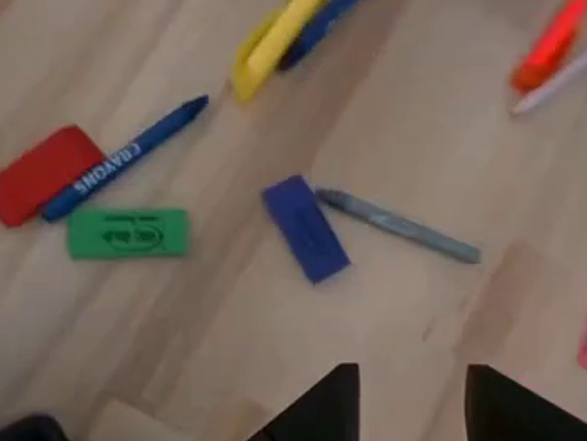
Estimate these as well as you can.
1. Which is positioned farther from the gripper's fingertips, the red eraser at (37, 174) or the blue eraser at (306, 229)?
the red eraser
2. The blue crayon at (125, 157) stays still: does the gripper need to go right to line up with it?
no
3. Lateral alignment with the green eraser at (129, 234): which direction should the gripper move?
left
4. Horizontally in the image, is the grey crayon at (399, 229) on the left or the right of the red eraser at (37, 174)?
right
